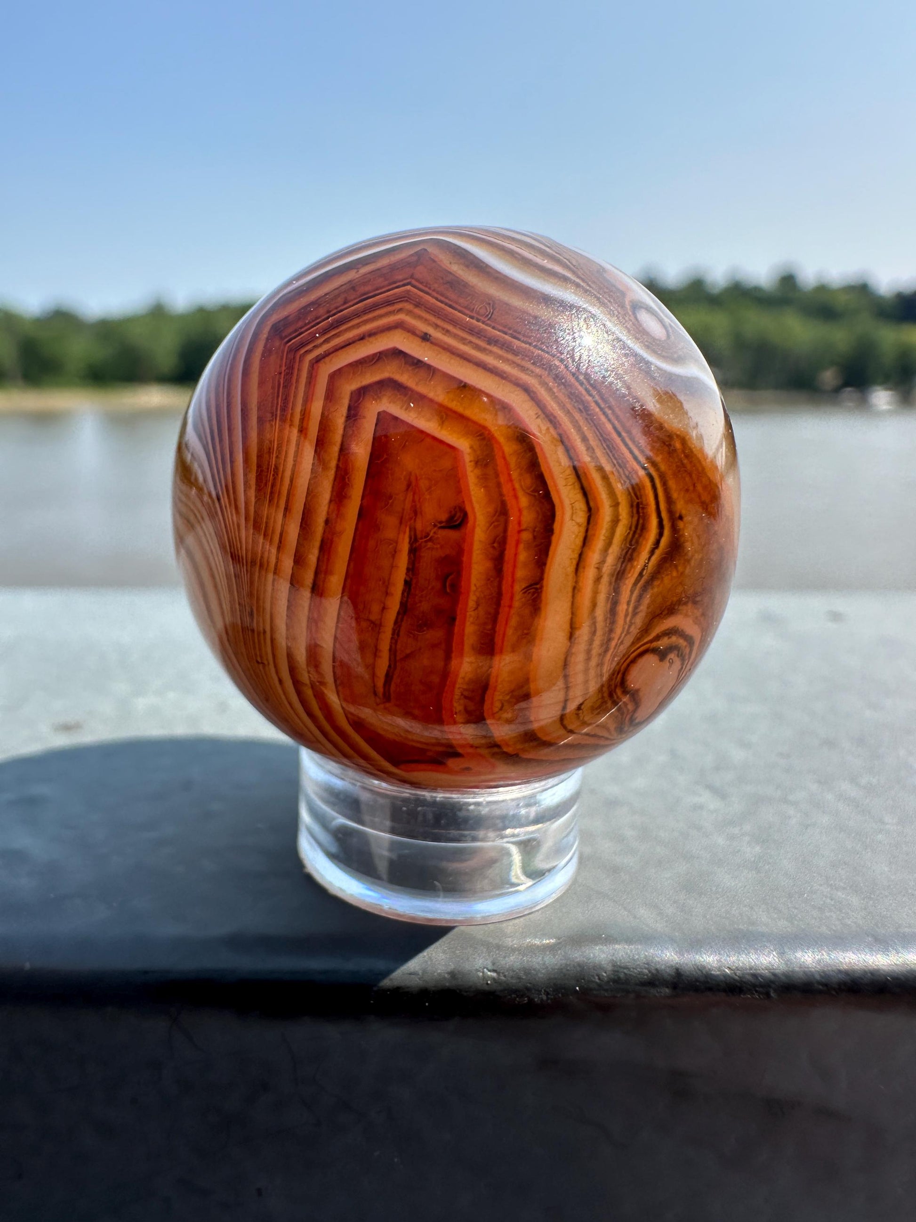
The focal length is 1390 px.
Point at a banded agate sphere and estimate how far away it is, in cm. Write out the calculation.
Pixel: (458, 507)
Edges: (180, 468), (732, 546)
Size in pixels = sqrt((732 - 180)^2 + (546 - 468)^2) = 557 px
Physical size ≈ 4.7 cm
Distance from the camera = focal length * physical size / size in pixels = 1390 * 4.7 / 557 = 11.7 cm
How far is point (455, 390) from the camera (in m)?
0.110
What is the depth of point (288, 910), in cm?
13.2
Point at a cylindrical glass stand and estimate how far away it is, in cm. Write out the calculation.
Pixel: (436, 843)
Edges: (299, 831), (575, 855)
Size in pixels = sqrt((575 - 299)^2 + (855 - 831)^2) = 277 px
Physical size ≈ 2.7 cm
Distance from the camera = focal length * physical size / size in pixels = 1390 * 2.7 / 277 = 13.5 cm
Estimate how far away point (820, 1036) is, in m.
0.123
